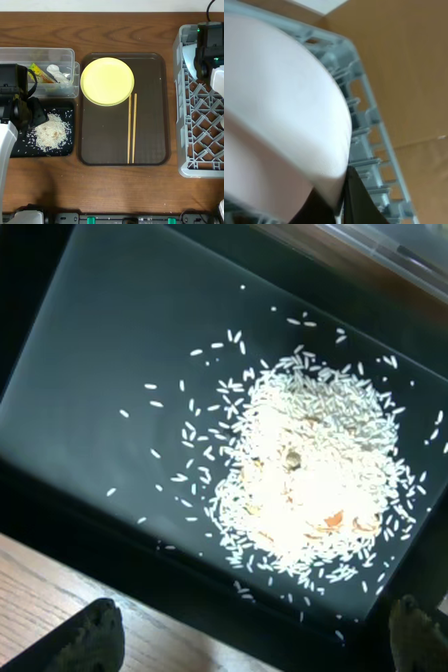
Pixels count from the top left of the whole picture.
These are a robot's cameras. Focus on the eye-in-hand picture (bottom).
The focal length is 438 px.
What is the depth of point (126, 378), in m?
0.243
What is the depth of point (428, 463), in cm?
24.7
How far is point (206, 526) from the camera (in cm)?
25.6
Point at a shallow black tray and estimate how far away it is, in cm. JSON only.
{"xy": [90, 385], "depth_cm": 24.4}
